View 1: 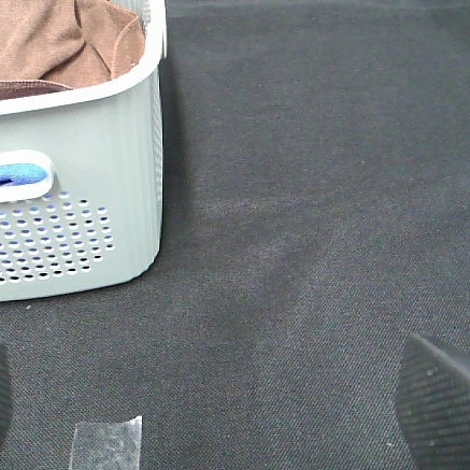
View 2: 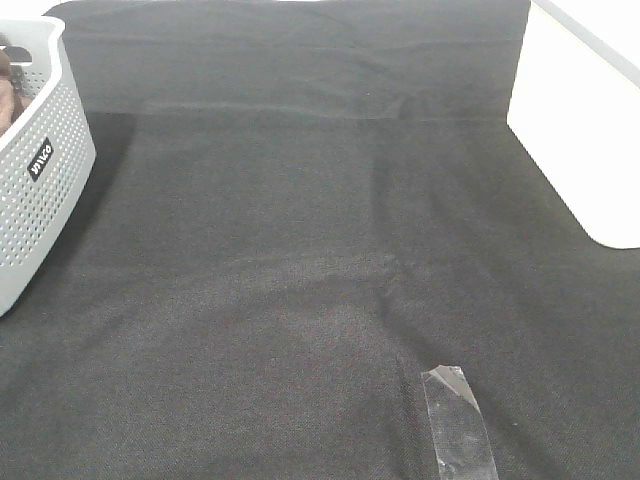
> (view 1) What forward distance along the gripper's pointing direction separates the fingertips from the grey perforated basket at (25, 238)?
9.0 inches
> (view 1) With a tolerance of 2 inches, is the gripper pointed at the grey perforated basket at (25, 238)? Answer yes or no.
No
